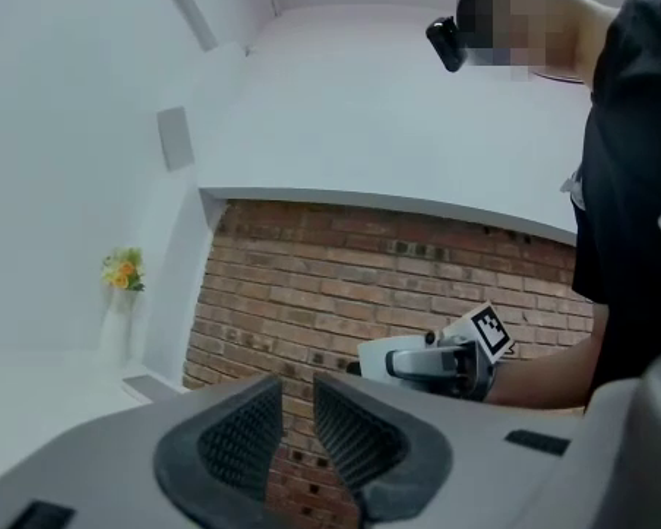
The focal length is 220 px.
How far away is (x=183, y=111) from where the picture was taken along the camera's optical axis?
56.7 centimetres

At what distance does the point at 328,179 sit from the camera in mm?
669

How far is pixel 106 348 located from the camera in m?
0.407

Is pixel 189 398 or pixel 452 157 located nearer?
pixel 189 398

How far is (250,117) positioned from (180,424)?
1.019 metres

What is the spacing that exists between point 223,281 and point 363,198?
22.98 inches

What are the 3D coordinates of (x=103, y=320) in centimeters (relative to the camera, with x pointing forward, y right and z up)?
(45.2, -68.6, -17.1)

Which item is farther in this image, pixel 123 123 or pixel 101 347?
pixel 123 123

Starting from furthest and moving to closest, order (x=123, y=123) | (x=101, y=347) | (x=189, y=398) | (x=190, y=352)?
1. (x=190, y=352)
2. (x=123, y=123)
3. (x=101, y=347)
4. (x=189, y=398)

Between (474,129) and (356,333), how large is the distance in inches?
33.14

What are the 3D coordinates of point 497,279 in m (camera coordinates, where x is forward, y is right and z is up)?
(0.695, 0.587, -0.049)

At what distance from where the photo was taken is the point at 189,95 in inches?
26.51

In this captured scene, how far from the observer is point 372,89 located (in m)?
0.761

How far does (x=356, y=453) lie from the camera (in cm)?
7.8

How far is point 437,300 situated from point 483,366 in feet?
1.690

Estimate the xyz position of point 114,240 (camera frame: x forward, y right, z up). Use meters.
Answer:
(0.518, -0.695, 0.087)

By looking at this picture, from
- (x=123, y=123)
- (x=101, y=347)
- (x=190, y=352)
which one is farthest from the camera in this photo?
(x=190, y=352)

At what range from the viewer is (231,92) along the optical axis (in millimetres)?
839

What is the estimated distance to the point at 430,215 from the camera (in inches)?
30.42

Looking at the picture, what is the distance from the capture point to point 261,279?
0.759m

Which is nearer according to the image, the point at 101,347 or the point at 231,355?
the point at 101,347

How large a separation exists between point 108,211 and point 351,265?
0.827m

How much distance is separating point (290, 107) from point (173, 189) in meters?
0.558
